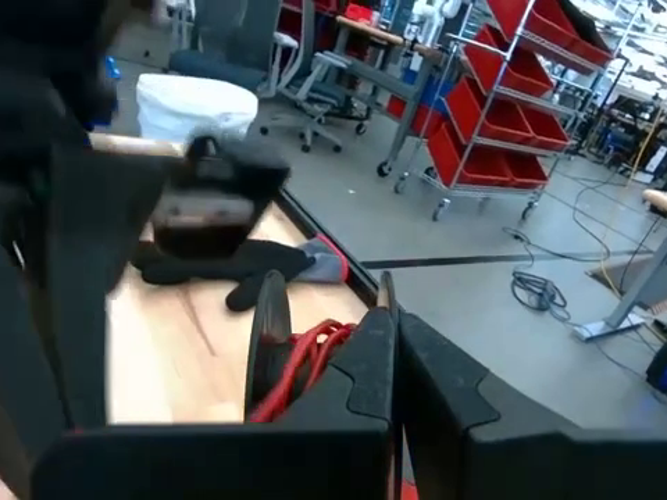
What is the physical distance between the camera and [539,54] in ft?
9.349

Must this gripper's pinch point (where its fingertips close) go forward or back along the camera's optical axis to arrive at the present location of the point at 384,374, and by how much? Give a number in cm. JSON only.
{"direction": "back", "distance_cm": 3.7}

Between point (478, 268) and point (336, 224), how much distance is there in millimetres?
856

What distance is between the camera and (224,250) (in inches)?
7.89

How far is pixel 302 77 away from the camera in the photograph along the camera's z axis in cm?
335.5

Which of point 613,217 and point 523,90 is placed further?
point 613,217

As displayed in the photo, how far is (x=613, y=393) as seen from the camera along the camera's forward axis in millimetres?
1864

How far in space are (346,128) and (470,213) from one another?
5.543ft

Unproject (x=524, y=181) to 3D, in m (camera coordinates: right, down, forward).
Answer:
(1.466, -0.527, 3.380)

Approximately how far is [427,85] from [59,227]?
3439 mm

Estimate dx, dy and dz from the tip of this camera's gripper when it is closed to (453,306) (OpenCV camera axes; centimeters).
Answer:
(56.0, 24.9, 201.5)

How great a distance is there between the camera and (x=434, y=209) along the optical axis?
3.207 m

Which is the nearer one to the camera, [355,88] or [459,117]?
[459,117]

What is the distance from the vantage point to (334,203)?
276.4 centimetres

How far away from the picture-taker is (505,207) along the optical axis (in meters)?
3.746

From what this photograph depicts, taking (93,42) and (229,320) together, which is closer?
(93,42)

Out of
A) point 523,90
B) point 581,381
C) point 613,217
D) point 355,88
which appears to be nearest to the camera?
point 581,381

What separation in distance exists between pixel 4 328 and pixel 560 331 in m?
2.471

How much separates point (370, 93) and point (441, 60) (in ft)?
2.618

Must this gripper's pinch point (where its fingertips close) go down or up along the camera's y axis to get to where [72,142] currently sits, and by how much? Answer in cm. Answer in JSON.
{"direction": "up", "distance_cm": 4.9}

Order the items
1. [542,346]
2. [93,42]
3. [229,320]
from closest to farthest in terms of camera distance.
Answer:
[93,42], [229,320], [542,346]

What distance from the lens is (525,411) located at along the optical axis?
0.060 m

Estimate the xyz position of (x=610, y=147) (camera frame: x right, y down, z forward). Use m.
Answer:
(3.352, -1.235, 5.267)

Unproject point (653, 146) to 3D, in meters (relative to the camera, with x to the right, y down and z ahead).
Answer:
(3.688, -1.192, 4.985)

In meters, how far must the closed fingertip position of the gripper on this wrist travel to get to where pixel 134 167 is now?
0.082

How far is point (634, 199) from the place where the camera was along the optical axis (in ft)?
16.250

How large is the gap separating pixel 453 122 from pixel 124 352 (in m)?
2.984
